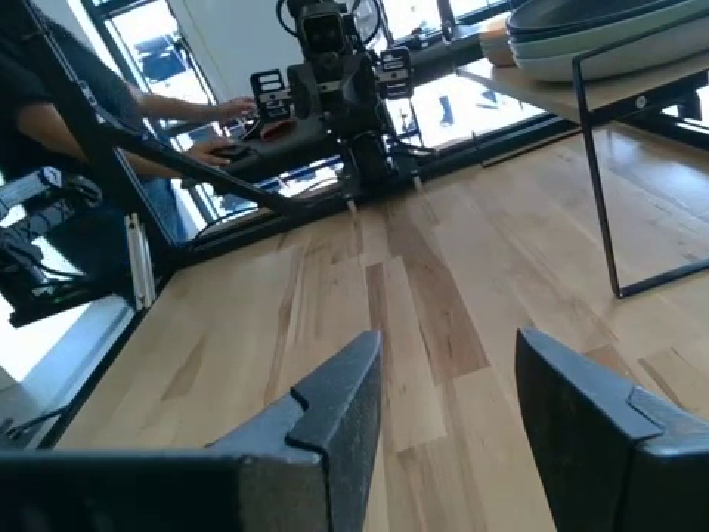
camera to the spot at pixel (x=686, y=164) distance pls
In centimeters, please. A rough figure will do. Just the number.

49

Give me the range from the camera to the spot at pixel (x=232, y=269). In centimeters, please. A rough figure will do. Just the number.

72

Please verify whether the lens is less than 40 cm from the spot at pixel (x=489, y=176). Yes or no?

no

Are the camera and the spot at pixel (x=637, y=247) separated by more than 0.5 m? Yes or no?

no

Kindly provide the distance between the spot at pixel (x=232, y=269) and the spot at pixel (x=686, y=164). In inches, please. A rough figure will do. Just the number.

23

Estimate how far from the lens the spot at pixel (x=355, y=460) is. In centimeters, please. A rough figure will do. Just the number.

7

